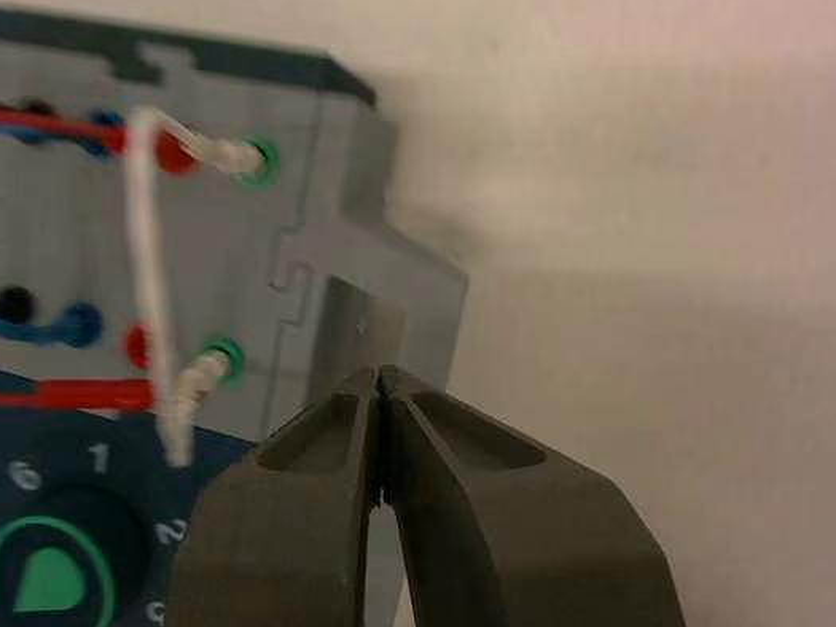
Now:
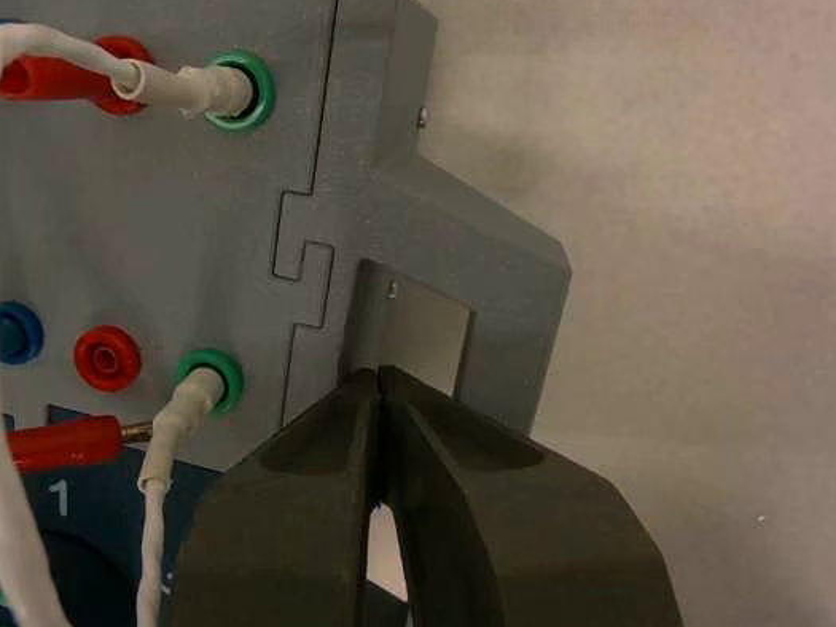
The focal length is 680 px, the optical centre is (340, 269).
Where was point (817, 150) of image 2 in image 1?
[674, 228]
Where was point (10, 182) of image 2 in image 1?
[92, 217]
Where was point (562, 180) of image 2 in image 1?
[491, 246]
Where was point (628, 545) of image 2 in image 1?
on the gripper
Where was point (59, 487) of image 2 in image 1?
[97, 449]
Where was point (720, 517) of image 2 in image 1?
hidden
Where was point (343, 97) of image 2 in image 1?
[320, 167]
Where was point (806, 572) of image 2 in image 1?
[693, 574]
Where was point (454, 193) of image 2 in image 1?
[394, 234]
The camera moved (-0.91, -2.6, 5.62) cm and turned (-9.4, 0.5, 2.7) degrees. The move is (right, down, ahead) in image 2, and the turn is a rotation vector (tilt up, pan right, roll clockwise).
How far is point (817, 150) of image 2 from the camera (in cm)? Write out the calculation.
In image 1: (674, 228)
Lens distortion: small
Without the rotation = (674, 228) rotated by (9.4, -0.5, -2.7) degrees = (670, 98)
Parallax in x = 670 − 817 = -147 px
Pixels from centre = 670 − 340 = 330 px
Depth = (focal length × move right − pixels from centre × move ahead) / parallax = (680 × (-0.91) − 330 × 5.62) / (-147) = (-618.8 − 1854.6) / (-147) = -2473.4 / (-147) = 16.8 cm
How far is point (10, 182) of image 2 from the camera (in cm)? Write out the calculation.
In image 1: (92, 217)
Lens distortion: small
Without the rotation = (92, 217) rotated by (9.4, -0.5, -2.7) degrees = (74, 114)
Parallax in y = 114 − 182 = -68 px
Pixels from centre = 114 − 269 = -155 px
Depth = (focal length × move down − pixels from centre × move ahead) / parallax = (680 × (-2.6) − (-155) × 5.62) / (-68) = (-1768 − (-871.1)) / (-68) = -896.9 / (-68) = 13.2 cm
